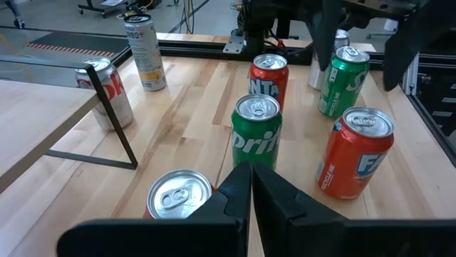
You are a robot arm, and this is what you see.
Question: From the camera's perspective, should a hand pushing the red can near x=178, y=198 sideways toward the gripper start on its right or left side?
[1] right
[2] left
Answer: [2] left

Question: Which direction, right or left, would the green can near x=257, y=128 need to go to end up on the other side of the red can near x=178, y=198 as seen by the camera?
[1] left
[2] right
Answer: [1] left

